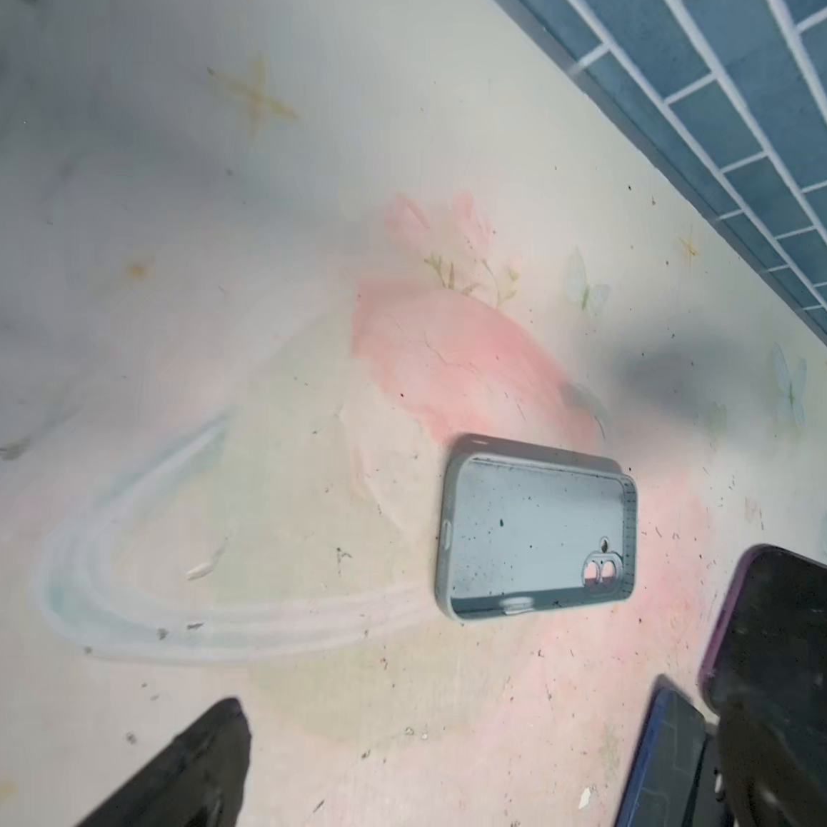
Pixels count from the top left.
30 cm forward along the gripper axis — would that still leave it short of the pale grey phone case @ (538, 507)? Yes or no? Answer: no
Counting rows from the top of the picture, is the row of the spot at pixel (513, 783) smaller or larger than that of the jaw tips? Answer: larger
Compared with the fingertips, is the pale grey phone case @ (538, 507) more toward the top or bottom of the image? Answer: top
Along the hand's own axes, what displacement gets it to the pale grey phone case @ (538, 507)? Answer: right by 3.5 cm, down by 6.4 cm, forward by 16.1 cm
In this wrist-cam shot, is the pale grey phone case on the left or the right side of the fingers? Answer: right
